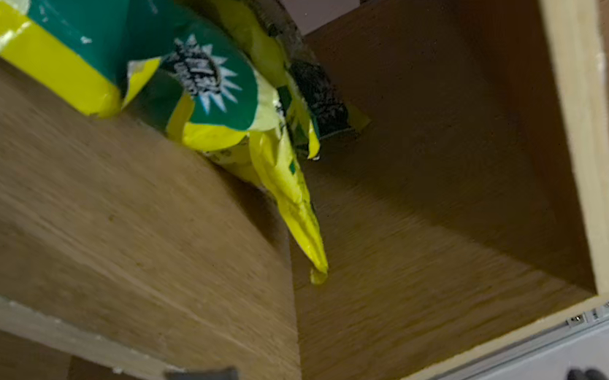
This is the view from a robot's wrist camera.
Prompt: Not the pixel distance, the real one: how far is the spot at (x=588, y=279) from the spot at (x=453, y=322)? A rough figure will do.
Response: 6 cm

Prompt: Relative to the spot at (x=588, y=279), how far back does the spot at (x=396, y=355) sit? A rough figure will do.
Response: 3 cm

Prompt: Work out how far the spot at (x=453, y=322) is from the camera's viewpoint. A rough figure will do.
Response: 22 cm

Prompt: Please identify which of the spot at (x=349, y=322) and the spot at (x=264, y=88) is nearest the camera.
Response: The spot at (x=264, y=88)

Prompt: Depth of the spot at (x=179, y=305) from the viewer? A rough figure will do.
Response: 19 cm

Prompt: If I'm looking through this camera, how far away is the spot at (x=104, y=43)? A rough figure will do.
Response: 14 cm

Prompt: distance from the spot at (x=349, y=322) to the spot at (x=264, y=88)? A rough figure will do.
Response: 12 cm

